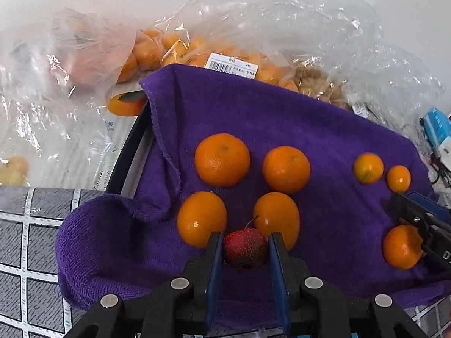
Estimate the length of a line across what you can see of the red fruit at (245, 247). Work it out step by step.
Real span ≈ 2.0 cm
Edges: (245, 227), (245, 266)
Apparent span = 266 - 227 = 39 px
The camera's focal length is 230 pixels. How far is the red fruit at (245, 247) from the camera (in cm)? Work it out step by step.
Depth = focal length * real span / apparent span = 230 * 2.0 / 39 = 11.8 cm
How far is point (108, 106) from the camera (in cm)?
19.5
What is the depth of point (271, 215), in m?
0.15
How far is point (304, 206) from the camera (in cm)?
18.9
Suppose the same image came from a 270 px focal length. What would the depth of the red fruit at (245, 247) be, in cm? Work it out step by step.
Depth = focal length * real span / apparent span = 270 * 2.0 / 39 = 13.8 cm
